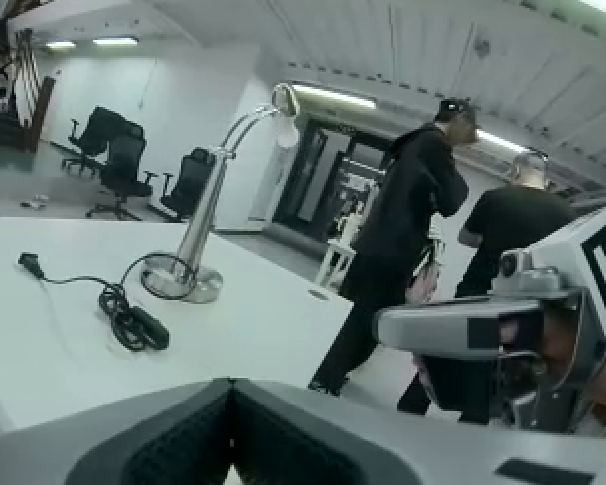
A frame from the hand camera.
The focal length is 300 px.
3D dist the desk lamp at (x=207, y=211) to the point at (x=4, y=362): 365 mm
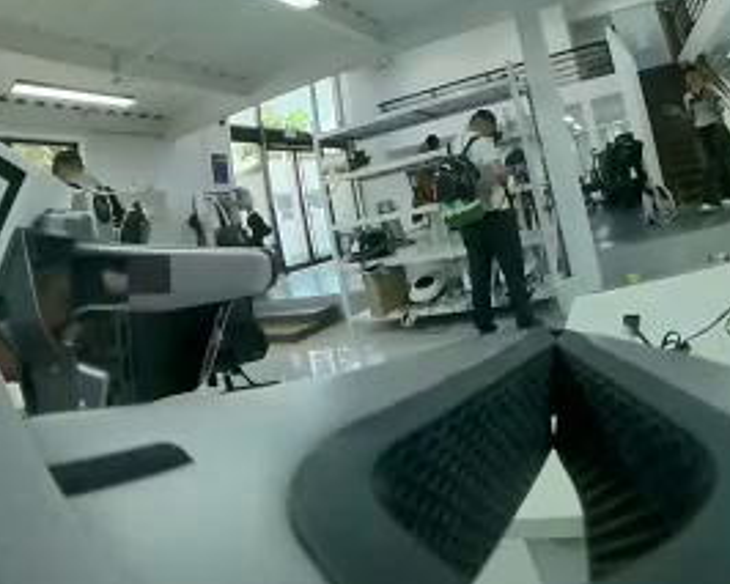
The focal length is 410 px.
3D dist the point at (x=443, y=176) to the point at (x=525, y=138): 783 mm
